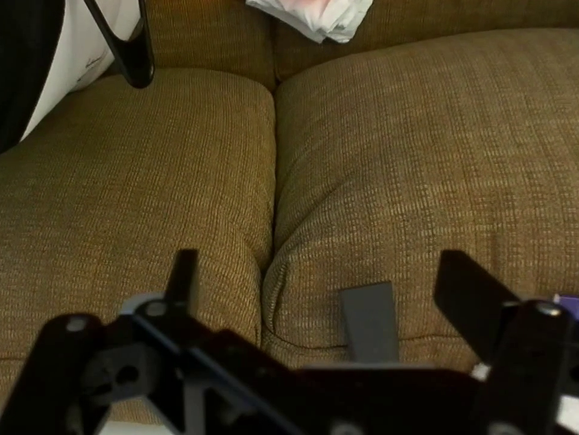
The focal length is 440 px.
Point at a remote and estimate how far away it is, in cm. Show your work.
Position in the image: (370, 323)
Edges: (341, 328), (396, 322)
Apparent size = sqrt((396 - 341)**2 + (328 - 322)**2) = 55 px
Real size ~ 5.0 cm
Depth = focal length * real size / apparent size = 440 * 5.0 / 55 = 40.0 cm
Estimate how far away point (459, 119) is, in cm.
47.8
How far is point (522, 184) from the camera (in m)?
0.42
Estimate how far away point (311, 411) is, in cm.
7.3
